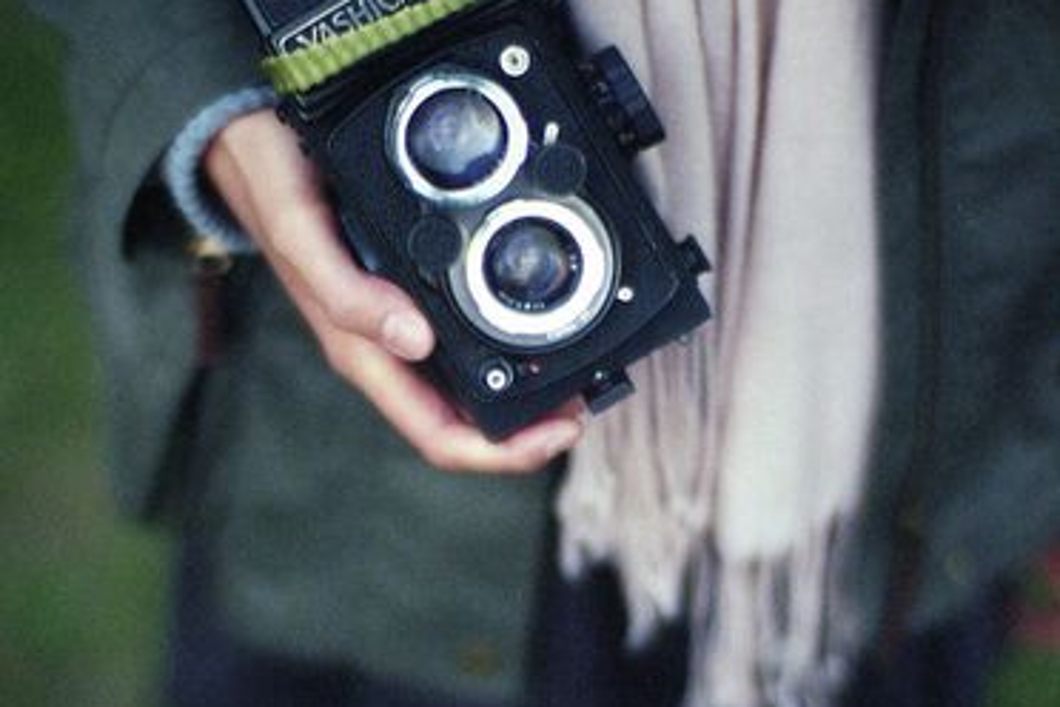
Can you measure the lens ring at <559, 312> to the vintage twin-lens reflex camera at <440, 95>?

Just about 7.1 centimeters.

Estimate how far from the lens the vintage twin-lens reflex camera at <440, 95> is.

I'd say 80.1 centimeters.

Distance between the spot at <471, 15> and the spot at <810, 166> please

11.8 centimeters

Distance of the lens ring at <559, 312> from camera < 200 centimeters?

yes

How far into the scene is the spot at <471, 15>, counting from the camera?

Depth: 79.8 centimeters.

